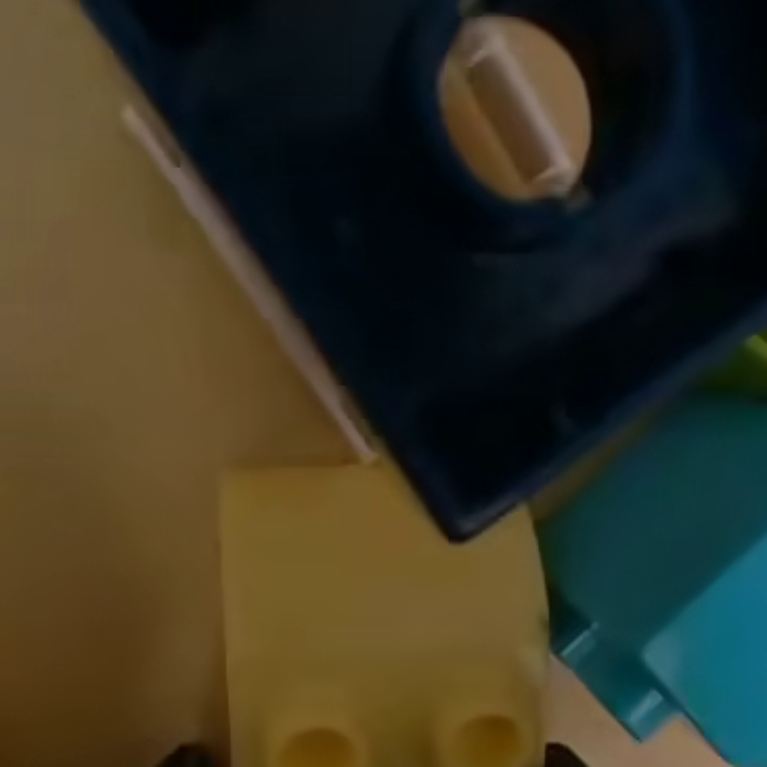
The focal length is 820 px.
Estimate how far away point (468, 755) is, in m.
0.078
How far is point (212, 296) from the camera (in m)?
0.089
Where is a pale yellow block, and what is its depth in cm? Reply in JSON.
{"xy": [386, 644], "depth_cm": 7.7}
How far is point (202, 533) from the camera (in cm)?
9.4
